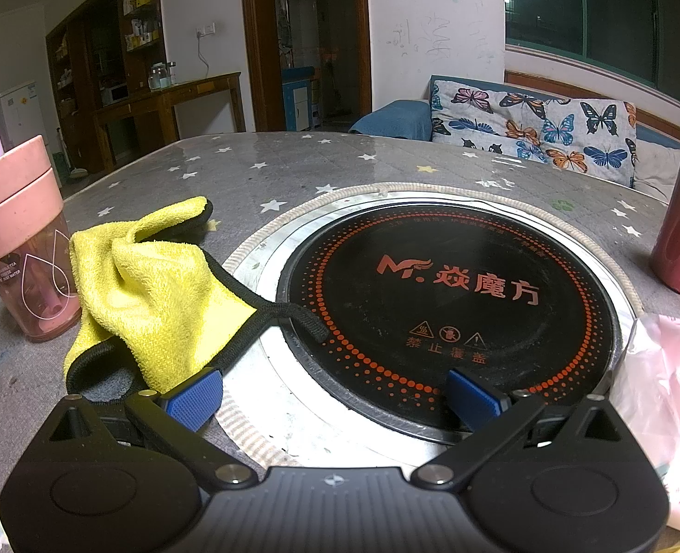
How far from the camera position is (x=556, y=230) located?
0.28 m

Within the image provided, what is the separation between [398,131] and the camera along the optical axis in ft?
4.13

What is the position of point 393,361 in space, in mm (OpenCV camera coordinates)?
(28, 43, 172)

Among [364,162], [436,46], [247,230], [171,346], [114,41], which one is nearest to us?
[171,346]

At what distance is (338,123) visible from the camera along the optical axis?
143.91 inches

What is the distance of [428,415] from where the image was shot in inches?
5.66

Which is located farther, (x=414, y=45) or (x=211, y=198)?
(x=414, y=45)

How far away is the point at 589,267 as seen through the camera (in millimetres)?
230

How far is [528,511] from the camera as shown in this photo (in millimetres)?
40

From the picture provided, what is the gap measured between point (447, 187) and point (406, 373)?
250mm

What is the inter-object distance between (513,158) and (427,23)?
5.557 feet

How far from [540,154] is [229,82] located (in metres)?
2.00

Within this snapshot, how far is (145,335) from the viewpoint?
0.426ft

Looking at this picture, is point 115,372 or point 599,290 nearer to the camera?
point 115,372

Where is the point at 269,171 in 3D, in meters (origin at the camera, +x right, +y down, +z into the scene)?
(-0.087, -0.130, 0.407)

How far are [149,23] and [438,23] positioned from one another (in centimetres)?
254.6

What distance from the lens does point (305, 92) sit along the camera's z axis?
312.7 centimetres

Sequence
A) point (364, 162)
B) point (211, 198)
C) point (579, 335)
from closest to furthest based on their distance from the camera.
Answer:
1. point (579, 335)
2. point (211, 198)
3. point (364, 162)

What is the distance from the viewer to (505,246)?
0.26 meters

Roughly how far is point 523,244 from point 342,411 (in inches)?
8.24

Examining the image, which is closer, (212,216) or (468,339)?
(468,339)

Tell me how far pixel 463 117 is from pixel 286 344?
1.71 m

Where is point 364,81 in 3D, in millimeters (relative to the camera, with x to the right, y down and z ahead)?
(157, -1205, 1873)
